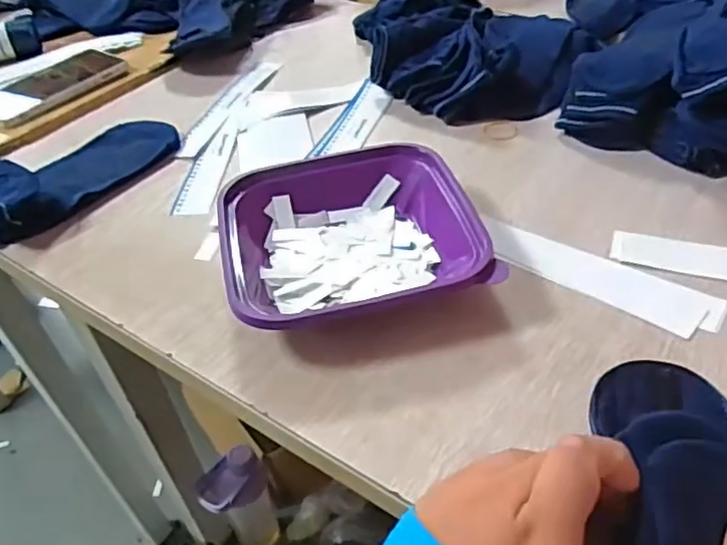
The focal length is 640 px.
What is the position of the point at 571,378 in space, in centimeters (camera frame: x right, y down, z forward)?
(13.0, 6.7, 39.2)

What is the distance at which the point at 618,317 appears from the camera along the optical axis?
42.9cm

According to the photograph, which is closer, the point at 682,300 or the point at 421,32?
the point at 682,300

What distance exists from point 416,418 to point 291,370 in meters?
0.091

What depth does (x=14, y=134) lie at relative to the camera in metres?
0.692

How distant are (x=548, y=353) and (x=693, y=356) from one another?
90 millimetres

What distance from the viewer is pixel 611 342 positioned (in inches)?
16.30

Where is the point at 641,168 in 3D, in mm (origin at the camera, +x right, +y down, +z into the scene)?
(240, -89, 551)

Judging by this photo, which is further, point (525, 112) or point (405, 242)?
point (525, 112)

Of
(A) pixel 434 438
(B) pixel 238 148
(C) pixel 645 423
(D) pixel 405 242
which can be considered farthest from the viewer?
(B) pixel 238 148

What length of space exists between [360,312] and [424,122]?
0.919ft

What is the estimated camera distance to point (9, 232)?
53.7 centimetres

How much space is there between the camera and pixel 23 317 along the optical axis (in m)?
0.770

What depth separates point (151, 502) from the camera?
1.077 metres

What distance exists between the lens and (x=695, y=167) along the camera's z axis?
21.03 inches

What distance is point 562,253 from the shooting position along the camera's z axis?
480mm

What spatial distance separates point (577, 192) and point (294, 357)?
0.280m

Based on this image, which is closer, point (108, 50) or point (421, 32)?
point (421, 32)

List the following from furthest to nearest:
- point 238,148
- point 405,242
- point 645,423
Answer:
point 238,148 → point 405,242 → point 645,423

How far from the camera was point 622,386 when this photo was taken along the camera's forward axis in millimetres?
367

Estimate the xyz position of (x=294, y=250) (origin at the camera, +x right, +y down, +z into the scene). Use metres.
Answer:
(-0.053, -0.016, 0.503)

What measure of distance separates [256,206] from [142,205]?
13.0 cm

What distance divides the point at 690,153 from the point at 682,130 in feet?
0.075
